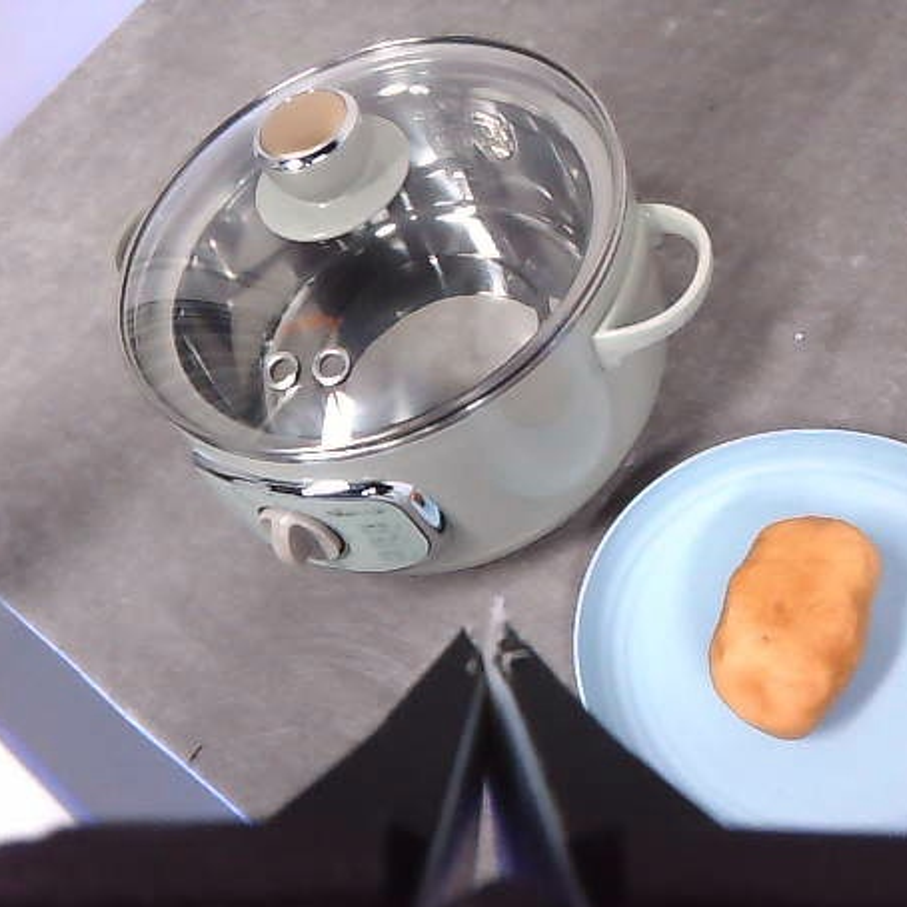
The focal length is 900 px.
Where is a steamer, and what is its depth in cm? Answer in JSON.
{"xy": [436, 430], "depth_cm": 34.8}
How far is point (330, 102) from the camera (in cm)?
36.2
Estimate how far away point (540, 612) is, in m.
0.44
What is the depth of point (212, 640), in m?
0.49
